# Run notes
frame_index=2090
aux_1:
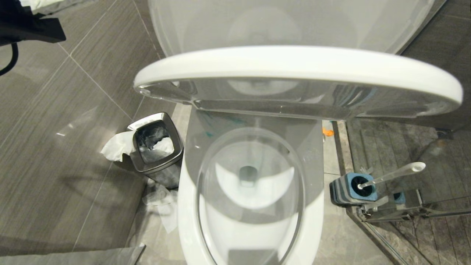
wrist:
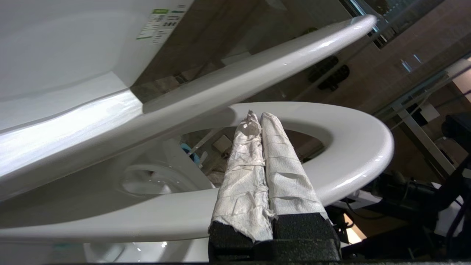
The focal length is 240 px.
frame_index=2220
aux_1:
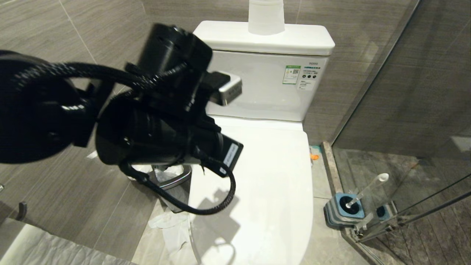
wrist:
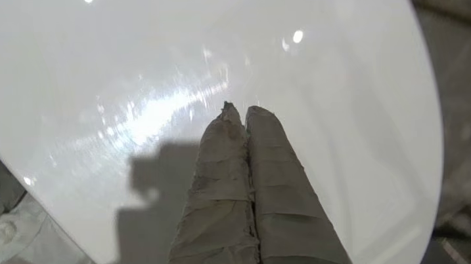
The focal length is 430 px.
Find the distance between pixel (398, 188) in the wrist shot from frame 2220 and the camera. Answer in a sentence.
Seen from the camera, pixel (398, 188) in the wrist shot from frame 2220 lies at a depth of 40cm.
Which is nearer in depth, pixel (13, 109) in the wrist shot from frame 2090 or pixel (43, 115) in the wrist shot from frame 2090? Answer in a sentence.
Between pixel (13, 109) in the wrist shot from frame 2090 and pixel (43, 115) in the wrist shot from frame 2090, the lens is nearest to pixel (13, 109) in the wrist shot from frame 2090.
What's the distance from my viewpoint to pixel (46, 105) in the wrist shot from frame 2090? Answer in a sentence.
In camera coordinates, pixel (46, 105) in the wrist shot from frame 2090 has a depth of 39cm.
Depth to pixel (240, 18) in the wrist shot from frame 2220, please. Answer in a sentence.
The photo places pixel (240, 18) in the wrist shot from frame 2220 at a depth of 37cm.
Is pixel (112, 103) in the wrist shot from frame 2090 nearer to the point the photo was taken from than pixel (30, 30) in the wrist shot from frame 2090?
No.
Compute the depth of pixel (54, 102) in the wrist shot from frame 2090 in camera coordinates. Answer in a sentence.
Pixel (54, 102) in the wrist shot from frame 2090 lies at roughly 40cm from the camera.
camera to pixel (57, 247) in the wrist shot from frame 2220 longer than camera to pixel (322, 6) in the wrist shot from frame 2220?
Yes.
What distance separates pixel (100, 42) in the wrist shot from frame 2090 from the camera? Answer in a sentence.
Pixel (100, 42) in the wrist shot from frame 2090 appears at a camera distance of 37cm.
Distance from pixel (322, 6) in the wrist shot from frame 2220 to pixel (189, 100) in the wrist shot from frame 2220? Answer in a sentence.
The distance from pixel (189, 100) in the wrist shot from frame 2220 to pixel (322, 6) in the wrist shot from frame 2220 is 14cm.
